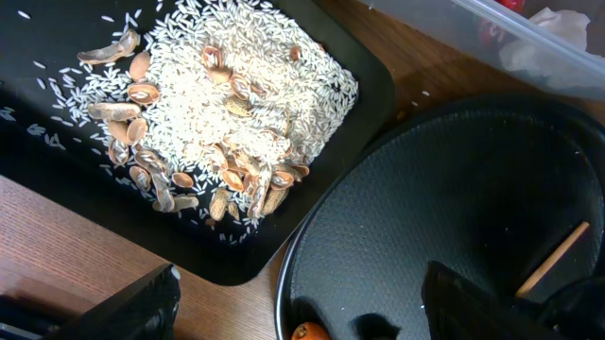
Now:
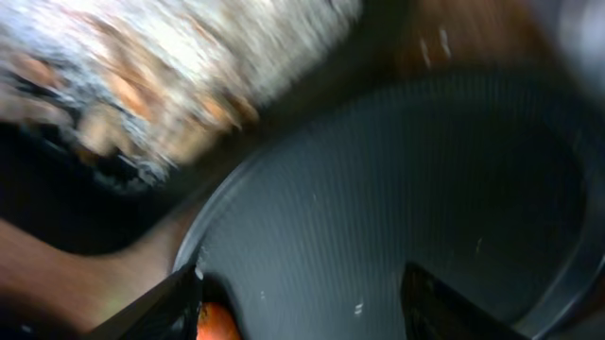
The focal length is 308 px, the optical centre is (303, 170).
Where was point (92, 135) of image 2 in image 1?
[217, 211]
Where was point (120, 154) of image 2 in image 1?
[234, 219]
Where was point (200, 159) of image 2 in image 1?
[285, 211]
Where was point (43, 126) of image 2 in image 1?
[189, 211]
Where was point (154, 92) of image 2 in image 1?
[252, 176]
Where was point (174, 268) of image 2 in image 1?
[276, 295]
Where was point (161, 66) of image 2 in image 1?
[255, 161]
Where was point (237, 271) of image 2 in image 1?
[321, 289]
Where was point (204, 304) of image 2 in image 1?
[302, 321]
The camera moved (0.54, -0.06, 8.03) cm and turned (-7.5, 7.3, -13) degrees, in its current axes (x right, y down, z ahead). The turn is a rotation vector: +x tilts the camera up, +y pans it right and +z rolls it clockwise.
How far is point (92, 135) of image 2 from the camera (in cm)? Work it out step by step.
In image 1: (217, 211)
Lens distortion: small
Without the rotation = (217, 211) rotated by (7.5, -7.3, 13) degrees = (171, 146)
Disparity in x = 171 - 92 = 79 px
Pixels from centre = 171 - 303 = -132 px
Depth = (focal length * move right - pixels from centre * move ahead) / disparity = (308 * 0.54 - (-132) * 8.03) / 79 = (166.32 - (-1059.96)) / 79 = 1226.28 / 79 = 15.5 cm
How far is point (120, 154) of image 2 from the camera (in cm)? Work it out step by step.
In image 1: (234, 219)
Lens distortion: small
Without the rotation = (234, 219) rotated by (7.5, -7.3, 13) degrees = (187, 158)
Disparity in x = 187 - 120 = 67 px
Pixels from centre = 187 - 303 = -116 px
Depth = (focal length * move right - pixels from centre * move ahead) / disparity = (308 * 0.54 - (-116) * 8.03) / 67 = (166.32 - (-931.48)) / 67 = 1097.8 / 67 = 16.4 cm
